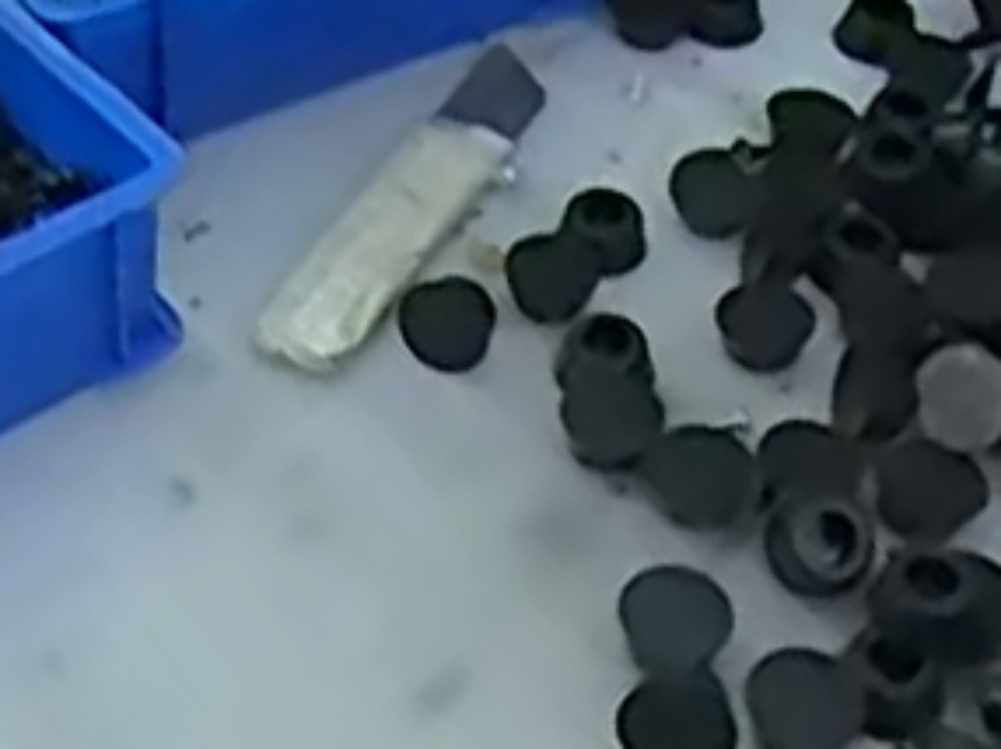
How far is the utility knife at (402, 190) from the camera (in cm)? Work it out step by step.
Opposite edges: (526, 64), (284, 362)
True span across the view ≈ 10.6 cm
Span in the image = √((526 − 284)² + (362 − 64)²) = 384 px
Focal length ≈ 2120 px
Distance from the camera = focal length × true span ÷ span in the image = 2120 × 10.6 ÷ 384 = 58.5 cm
